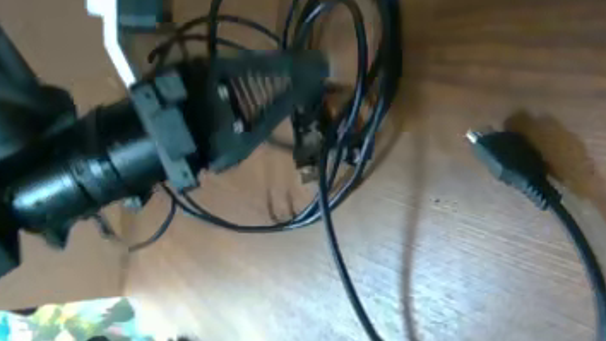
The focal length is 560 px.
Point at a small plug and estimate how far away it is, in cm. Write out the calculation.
Position in the image: (502, 149)
Edges: (500, 179), (532, 146)
Span in pixels = sqrt((532 - 500)^2 + (179 - 146)^2) = 46 px
Actual span: about 2.2 cm
Depth = focal length * actual span / span in pixels = 560 * 2.2 / 46 = 26.8 cm
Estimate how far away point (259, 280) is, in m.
0.515
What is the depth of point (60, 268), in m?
0.979
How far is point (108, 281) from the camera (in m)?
1.024
